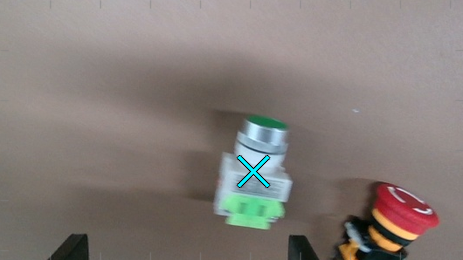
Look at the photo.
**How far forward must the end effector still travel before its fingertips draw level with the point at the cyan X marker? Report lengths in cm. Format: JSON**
{"result_cm": 4}

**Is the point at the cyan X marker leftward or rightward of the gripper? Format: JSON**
{"result": "right"}

